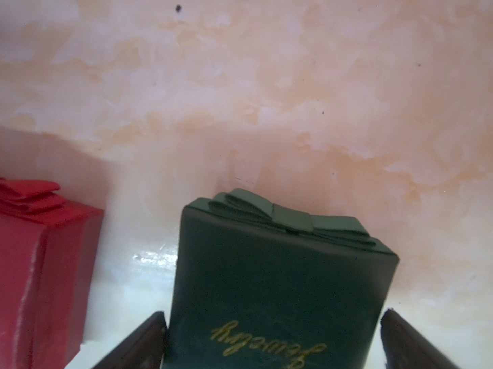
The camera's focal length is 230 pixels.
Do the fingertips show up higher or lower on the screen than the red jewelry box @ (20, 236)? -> lower
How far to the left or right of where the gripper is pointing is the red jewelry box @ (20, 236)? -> 90 mm to the left
